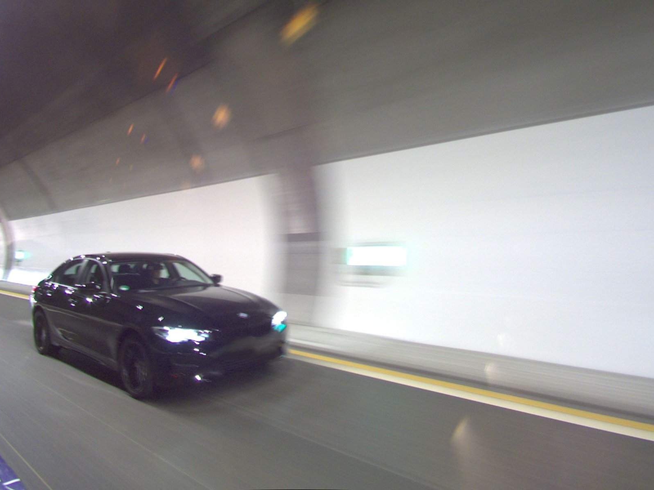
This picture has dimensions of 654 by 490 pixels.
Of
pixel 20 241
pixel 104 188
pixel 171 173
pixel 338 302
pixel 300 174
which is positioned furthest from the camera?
pixel 20 241

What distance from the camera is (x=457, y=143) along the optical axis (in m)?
6.10

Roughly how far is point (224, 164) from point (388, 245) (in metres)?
4.35

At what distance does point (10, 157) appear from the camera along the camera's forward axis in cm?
1511

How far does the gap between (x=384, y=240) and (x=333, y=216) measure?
1147 mm

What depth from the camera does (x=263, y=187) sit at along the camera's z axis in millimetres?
8635

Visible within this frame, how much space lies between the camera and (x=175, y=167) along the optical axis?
399 inches

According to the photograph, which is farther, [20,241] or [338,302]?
[20,241]

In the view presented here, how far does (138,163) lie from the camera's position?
10933mm

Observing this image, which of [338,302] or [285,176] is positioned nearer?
[338,302]

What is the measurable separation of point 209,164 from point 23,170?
1087cm

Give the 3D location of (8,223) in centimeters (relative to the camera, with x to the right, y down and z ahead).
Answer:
(-1604, -105, 1958)

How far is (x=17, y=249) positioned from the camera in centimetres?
1948

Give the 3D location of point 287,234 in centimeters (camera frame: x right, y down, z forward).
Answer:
(-81, -22, 843)

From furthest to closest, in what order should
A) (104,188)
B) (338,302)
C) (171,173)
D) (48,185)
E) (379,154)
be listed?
(48,185)
(104,188)
(171,173)
(338,302)
(379,154)

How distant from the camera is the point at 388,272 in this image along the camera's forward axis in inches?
275

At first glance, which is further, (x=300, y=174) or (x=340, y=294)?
(x=300, y=174)

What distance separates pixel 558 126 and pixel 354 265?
3678 millimetres

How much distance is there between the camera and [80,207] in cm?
1434

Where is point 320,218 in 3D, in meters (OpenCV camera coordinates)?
(-0.13, -0.50, 7.93)

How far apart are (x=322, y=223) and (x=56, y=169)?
11299mm

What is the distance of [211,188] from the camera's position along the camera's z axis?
9.64 m

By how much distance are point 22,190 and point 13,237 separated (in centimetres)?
457
